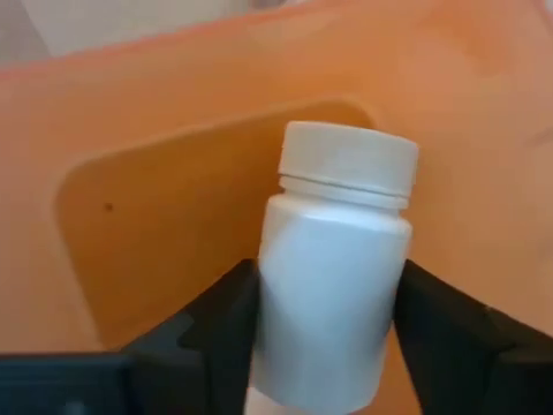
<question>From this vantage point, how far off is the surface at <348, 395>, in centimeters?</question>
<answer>9.2 cm</answer>
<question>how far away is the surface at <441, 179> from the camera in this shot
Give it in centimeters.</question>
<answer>13.5 cm</answer>
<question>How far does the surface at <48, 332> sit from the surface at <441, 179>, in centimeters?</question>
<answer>14.9 cm</answer>
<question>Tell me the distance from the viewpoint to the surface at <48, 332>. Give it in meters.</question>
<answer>0.129 m</answer>
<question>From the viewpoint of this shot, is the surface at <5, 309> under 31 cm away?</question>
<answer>yes</answer>
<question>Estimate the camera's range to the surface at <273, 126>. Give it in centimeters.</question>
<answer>12.6 cm</answer>
